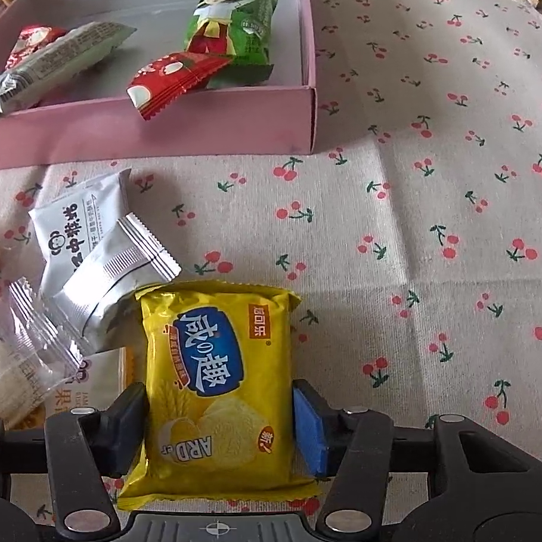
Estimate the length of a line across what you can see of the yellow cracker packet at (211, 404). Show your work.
Actual span ~ 6.4 cm
Edge pixels: (204, 281), (217, 497)
Apparent span = sqrt((217 - 204)**2 + (497 - 281)**2) = 216 px
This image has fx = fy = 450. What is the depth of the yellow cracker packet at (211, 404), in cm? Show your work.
Depth = focal length * actual span / apparent span = 450 * 6.4 / 216 = 13.3 cm
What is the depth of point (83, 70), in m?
0.299
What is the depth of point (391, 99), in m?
0.237
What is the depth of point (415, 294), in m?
0.179
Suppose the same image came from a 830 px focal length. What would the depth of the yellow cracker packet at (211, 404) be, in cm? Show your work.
Depth = focal length * actual span / apparent span = 830 * 6.4 / 216 = 24.6 cm
